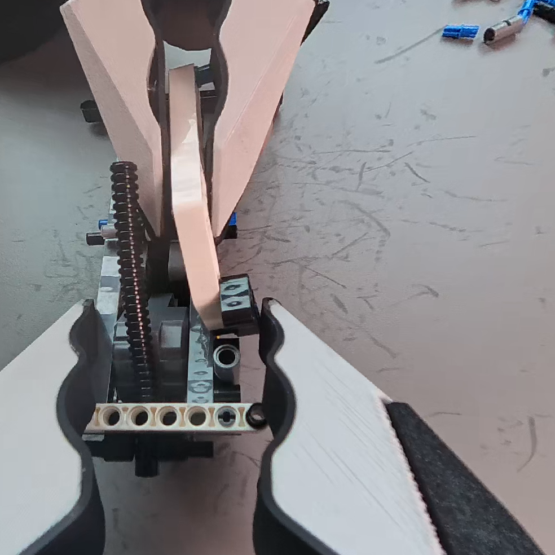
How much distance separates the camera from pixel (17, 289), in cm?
19.7 centimetres

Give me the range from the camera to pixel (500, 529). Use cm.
7.2 centimetres

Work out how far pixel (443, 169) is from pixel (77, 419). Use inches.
8.1 inches

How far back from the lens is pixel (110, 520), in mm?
153 millimetres

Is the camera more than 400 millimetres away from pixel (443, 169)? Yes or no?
No

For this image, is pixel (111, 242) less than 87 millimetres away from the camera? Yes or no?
No

